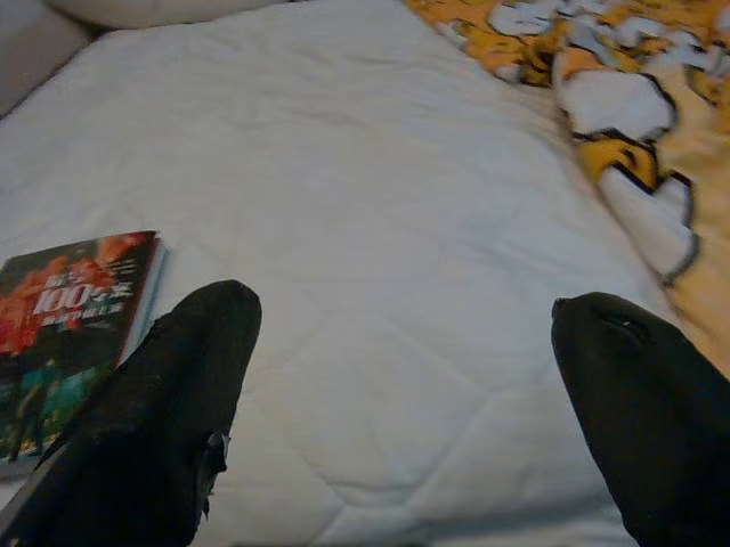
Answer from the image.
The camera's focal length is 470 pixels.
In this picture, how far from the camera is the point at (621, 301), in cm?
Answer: That's 8.6 cm.
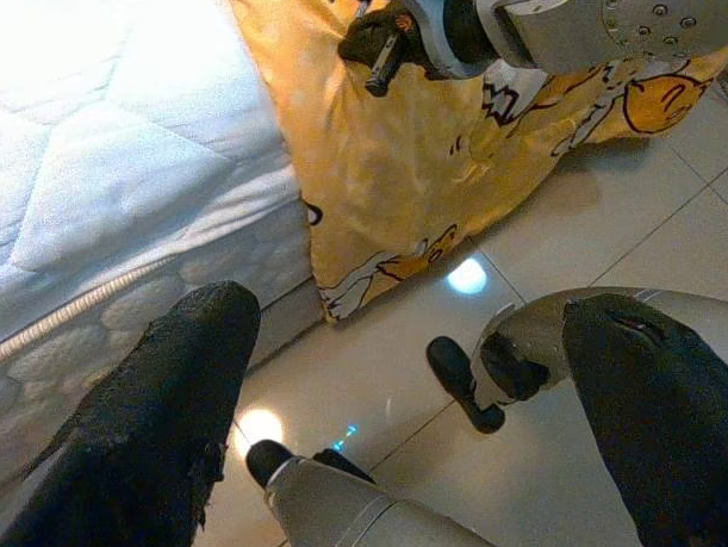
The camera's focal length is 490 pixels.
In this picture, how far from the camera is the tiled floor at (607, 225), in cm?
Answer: That's 93.8 cm.
